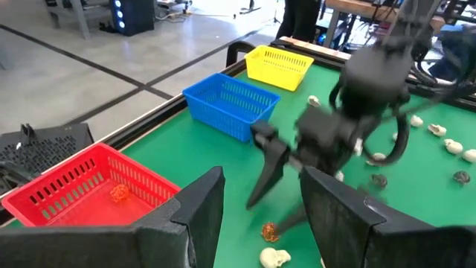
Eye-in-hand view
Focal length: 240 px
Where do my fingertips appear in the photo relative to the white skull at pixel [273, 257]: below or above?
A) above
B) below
A
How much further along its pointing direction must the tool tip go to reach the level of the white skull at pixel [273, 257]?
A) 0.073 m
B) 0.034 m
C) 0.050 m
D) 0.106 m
D
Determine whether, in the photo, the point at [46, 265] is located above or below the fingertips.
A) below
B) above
A
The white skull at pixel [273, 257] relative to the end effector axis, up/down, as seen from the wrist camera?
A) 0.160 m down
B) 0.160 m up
A
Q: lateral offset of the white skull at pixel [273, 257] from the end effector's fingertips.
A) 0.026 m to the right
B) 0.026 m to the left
A
